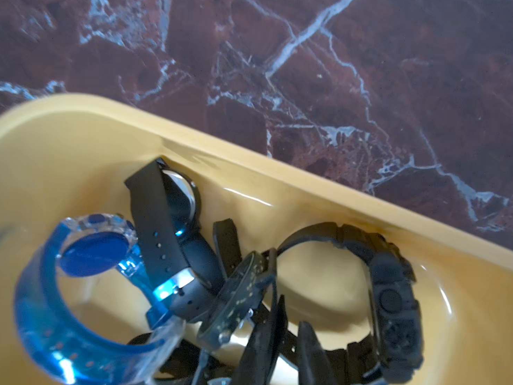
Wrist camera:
<question>Lateral shift needed to align the end effector with the chunky black rubber-strapped watch @ (394, 305)? No need to be exact.</question>
<answer>43 mm right</answer>
<question>Gripper-frame vertical error to the chunky black rubber-strapped watch @ (394, 305)? No need to be exact.</question>
<answer>13 mm up</answer>
<question>distance camera the chunky black rubber-strapped watch @ (394, 305)
No need to be exact.</question>
<answer>approx. 91 mm</answer>
